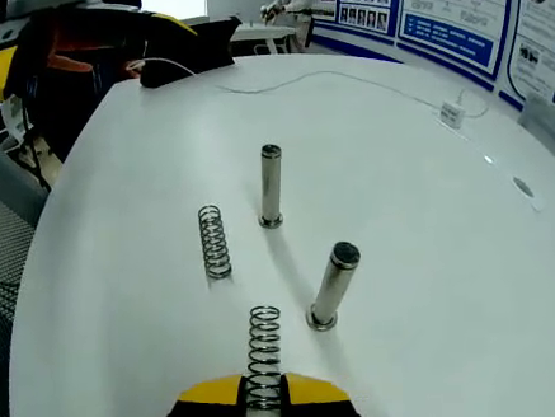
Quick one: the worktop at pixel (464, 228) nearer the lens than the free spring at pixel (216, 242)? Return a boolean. False
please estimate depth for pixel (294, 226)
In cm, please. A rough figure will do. 19 centimetres
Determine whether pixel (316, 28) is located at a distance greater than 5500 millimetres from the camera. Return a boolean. False
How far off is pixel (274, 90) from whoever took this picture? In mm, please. 416 millimetres
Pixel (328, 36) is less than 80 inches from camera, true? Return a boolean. False
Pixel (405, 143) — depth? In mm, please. 301 millimetres
